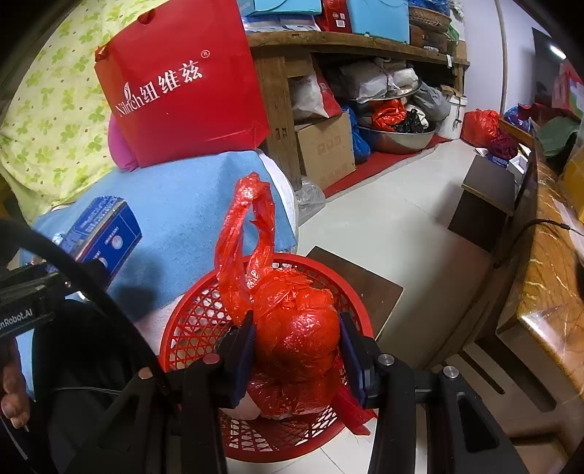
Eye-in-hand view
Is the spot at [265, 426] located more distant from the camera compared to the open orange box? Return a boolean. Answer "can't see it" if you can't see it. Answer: can't see it
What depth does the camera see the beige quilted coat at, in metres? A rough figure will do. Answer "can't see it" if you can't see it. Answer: can't see it
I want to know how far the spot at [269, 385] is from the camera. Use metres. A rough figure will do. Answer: ~0.10 m
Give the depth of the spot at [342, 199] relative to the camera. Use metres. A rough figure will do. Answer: ~0.89 m
